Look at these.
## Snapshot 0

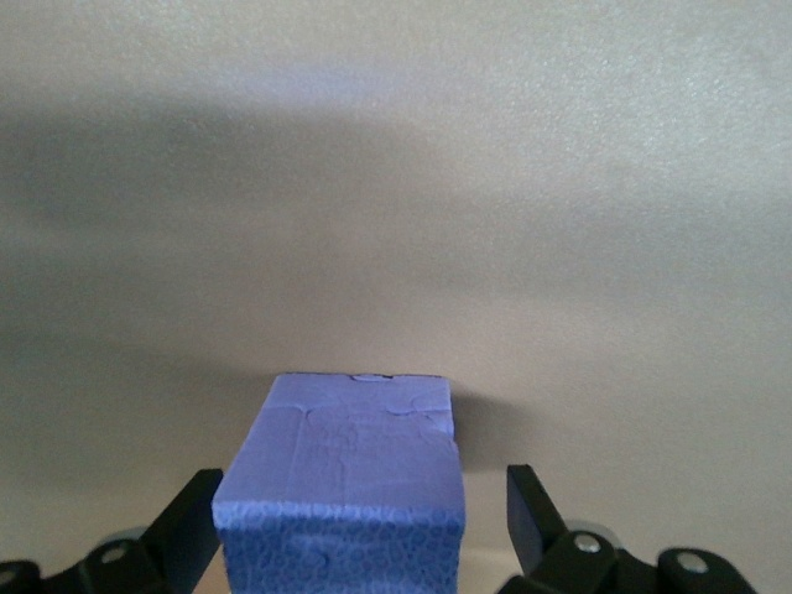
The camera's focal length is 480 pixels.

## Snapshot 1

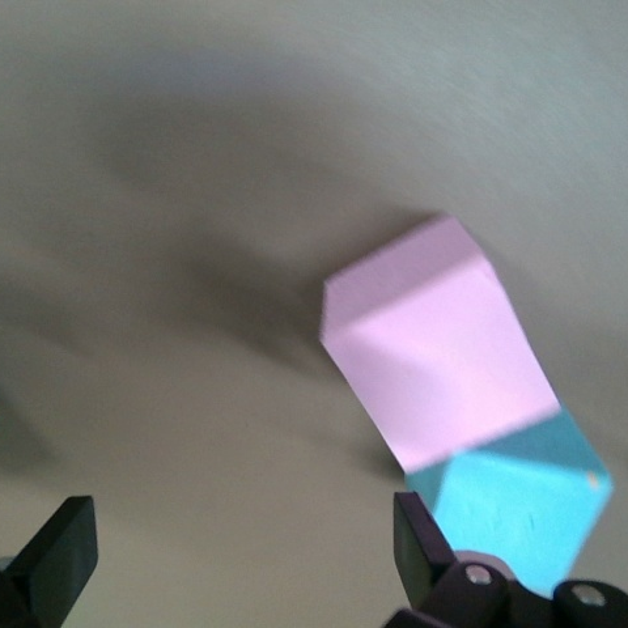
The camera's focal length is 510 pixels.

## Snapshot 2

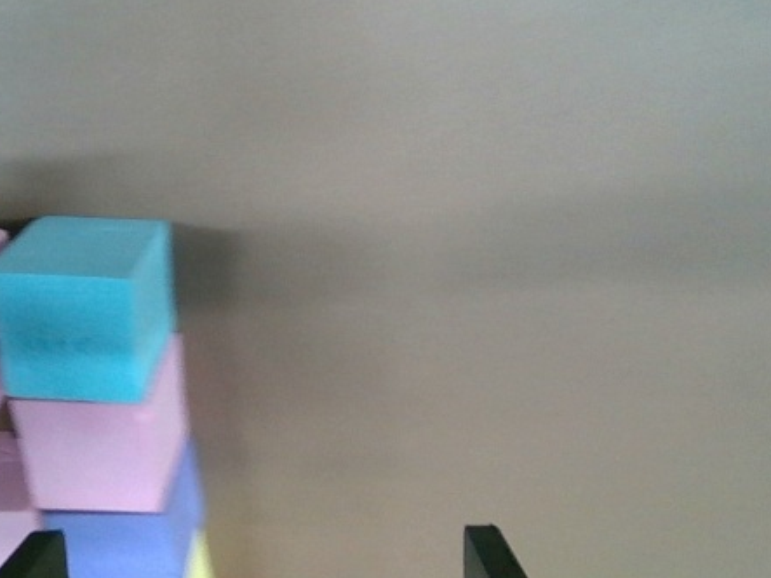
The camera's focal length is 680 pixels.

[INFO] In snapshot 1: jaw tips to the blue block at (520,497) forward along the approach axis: 0.02 m.
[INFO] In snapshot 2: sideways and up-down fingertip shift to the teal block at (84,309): Left 0.08 m, up 0.04 m.
